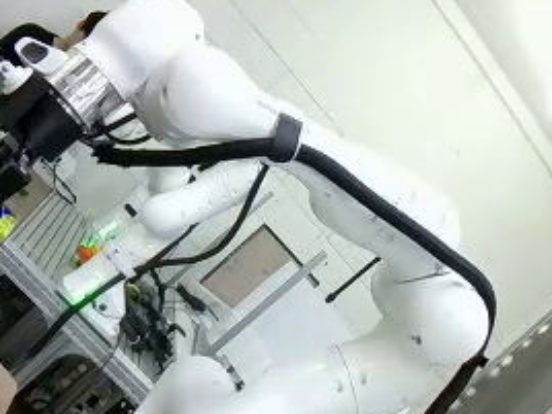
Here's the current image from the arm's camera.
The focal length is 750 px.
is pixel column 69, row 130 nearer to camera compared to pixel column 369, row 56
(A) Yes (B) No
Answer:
(A) Yes
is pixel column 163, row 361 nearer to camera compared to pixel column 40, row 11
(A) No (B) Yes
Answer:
(B) Yes
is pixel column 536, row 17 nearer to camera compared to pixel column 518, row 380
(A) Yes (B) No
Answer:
(A) Yes
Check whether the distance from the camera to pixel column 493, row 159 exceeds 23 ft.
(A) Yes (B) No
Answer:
(B) No
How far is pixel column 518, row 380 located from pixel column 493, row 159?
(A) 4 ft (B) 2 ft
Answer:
(A) 4 ft
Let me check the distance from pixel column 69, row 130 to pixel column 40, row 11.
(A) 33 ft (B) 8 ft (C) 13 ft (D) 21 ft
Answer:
(B) 8 ft
